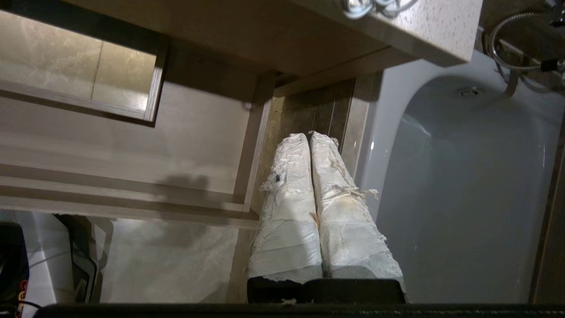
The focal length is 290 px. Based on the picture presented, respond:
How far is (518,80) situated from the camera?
0.586 meters

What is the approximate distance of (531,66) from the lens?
59.6 centimetres

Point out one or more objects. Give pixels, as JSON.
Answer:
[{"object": "bathtub", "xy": [464, 176]}, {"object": "drawer", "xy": [199, 141]}]
